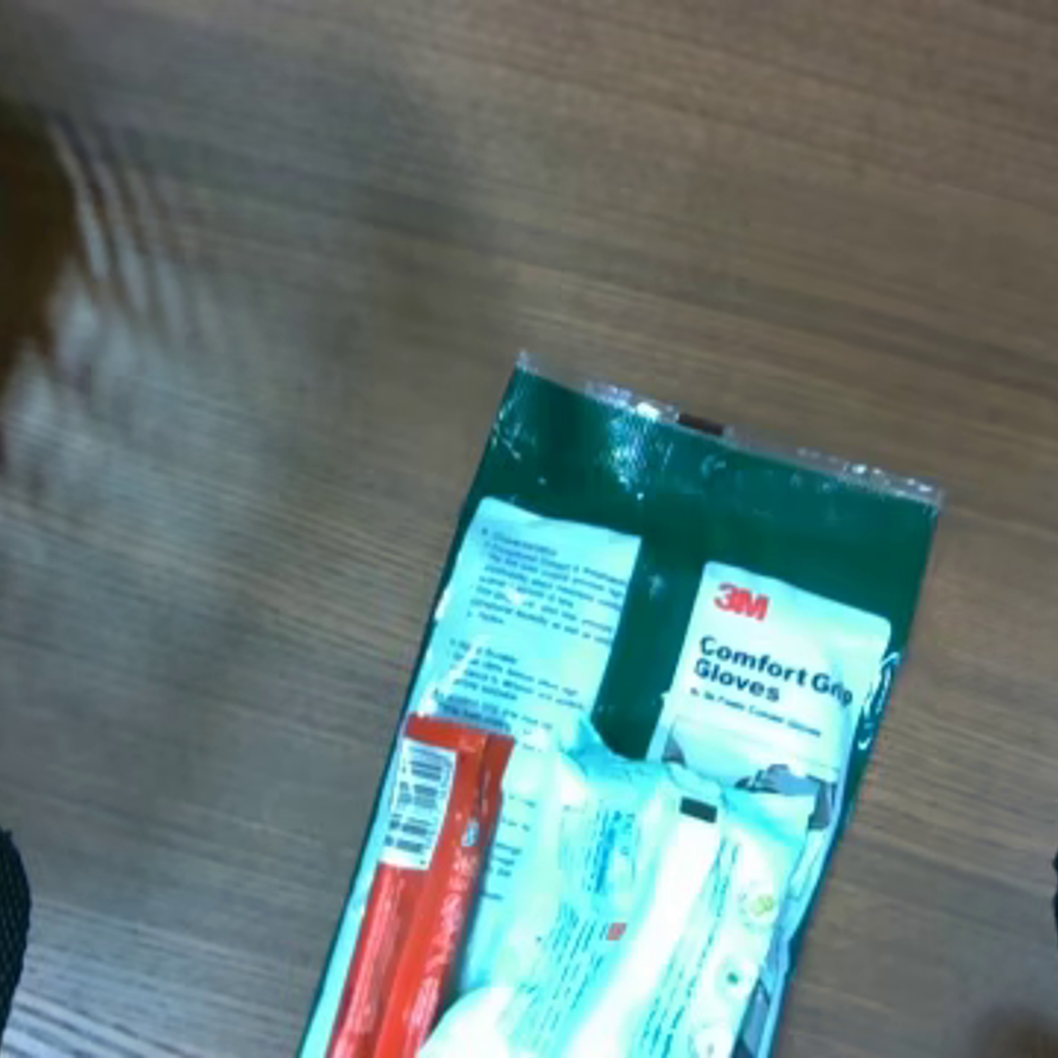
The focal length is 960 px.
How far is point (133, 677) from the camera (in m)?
0.289
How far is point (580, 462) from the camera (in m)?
0.304
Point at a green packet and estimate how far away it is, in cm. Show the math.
Pixel: (689, 559)
Opposite edges: (413, 687), (848, 822)
Size in the image = √((848 - 413)² + (822 - 687)²) = 455 px
Physical size ≈ 13.8 cm
Distance from the camera = focal length × physical size / size in the image = 960 × 13.8 / 455 = 29.1 cm
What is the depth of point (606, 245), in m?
0.320
